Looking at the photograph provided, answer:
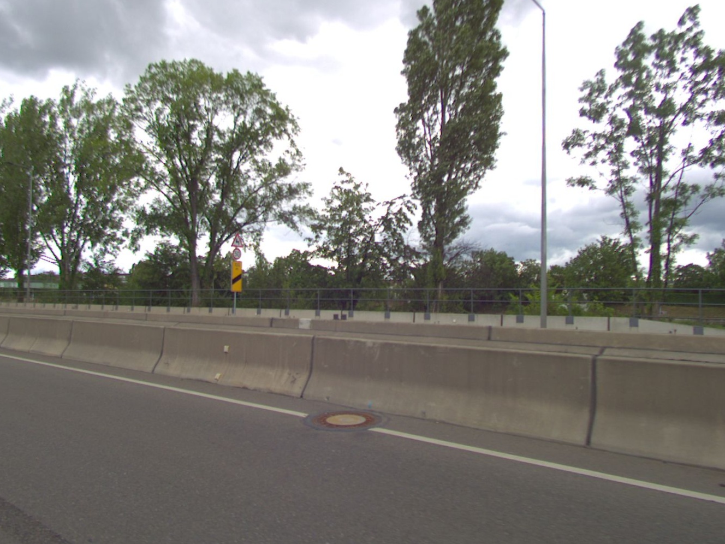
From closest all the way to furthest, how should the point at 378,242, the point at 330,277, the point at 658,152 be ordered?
1. the point at 658,152
2. the point at 330,277
3. the point at 378,242

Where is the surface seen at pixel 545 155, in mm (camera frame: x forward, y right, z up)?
(19263, 6286, 3908)

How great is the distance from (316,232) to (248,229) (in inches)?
290

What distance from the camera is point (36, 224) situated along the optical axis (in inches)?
1864

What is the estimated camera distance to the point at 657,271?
22.7 meters

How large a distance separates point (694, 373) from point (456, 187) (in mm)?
21040

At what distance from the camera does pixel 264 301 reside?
42.7 metres

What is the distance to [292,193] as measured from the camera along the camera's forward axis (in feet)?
116

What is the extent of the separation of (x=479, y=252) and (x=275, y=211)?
16.4m

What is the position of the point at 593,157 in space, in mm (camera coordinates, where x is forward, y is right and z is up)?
(25124, 10308, 4966)

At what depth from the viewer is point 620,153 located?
25.0 meters

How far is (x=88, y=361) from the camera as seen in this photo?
34.5ft

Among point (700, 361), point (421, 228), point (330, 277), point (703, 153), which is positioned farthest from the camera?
point (330, 277)

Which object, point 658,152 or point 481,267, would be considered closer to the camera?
point 658,152

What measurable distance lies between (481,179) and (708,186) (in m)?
9.26

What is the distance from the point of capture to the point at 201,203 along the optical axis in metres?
35.8

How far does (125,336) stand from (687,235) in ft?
71.4

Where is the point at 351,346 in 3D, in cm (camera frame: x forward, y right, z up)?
(684, -15, -91)

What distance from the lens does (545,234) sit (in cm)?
1902

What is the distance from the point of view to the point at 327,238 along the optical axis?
30.5m

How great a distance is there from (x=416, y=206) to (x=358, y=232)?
13.0 ft

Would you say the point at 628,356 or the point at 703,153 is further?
the point at 703,153
